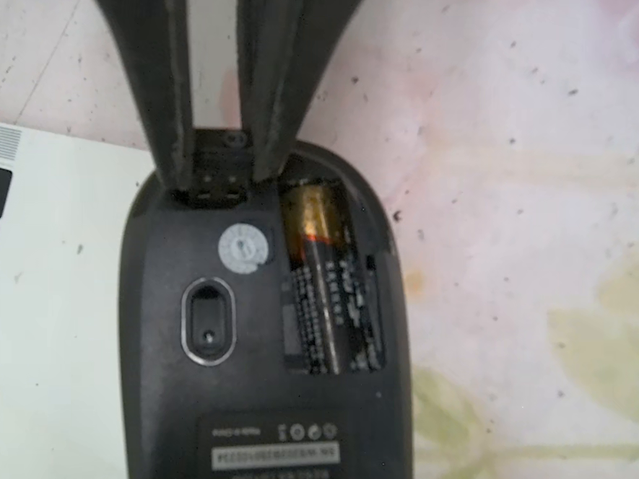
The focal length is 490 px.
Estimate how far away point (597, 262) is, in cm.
10.3
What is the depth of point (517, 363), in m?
0.11
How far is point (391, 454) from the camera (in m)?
0.09
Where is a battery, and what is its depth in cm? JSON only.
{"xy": [329, 299], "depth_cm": 9.2}
